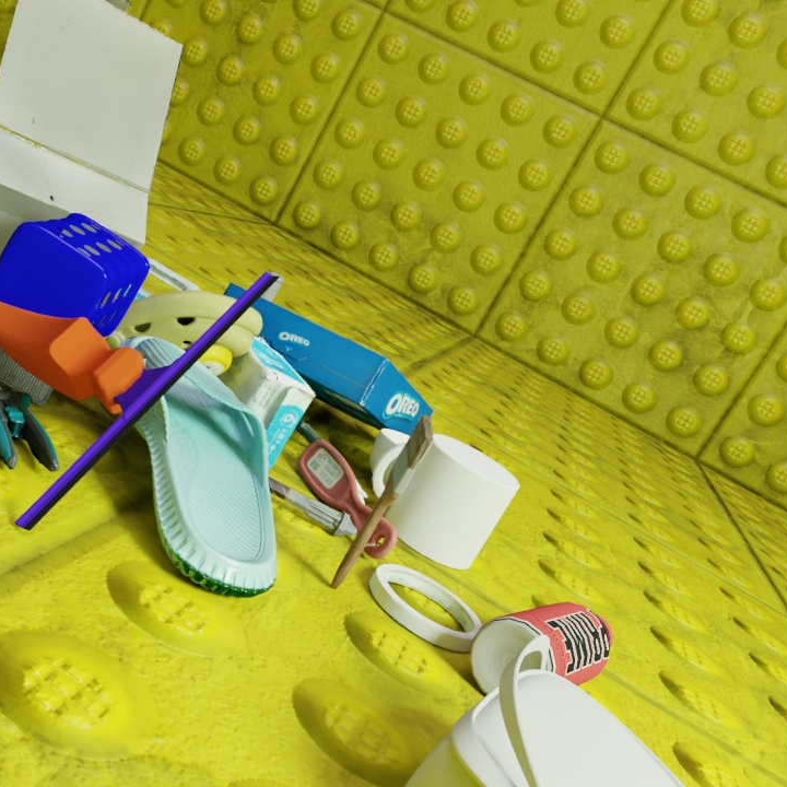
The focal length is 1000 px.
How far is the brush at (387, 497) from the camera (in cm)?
70.4
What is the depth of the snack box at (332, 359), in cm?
109.5
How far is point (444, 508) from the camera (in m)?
0.877
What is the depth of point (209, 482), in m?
0.686
